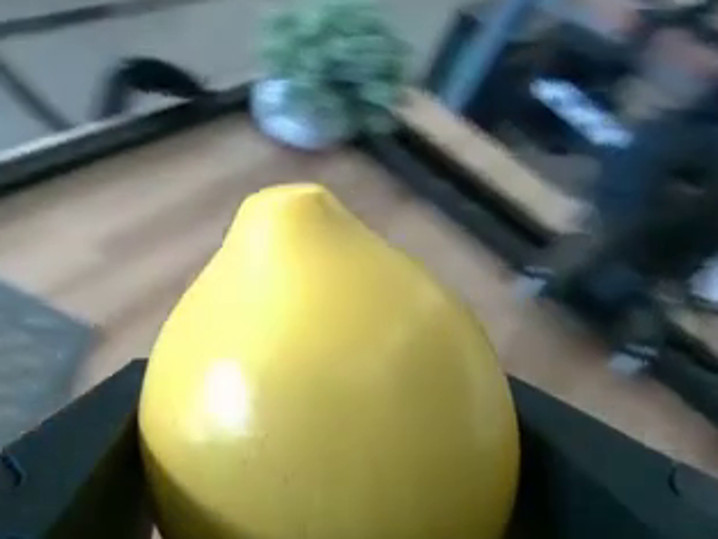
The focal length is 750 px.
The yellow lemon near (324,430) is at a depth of 69 mm.
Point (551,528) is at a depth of 83 mm.
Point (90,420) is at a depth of 81 mm.
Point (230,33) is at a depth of 2785 mm.
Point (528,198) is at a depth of 808 mm.
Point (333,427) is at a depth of 69 mm.
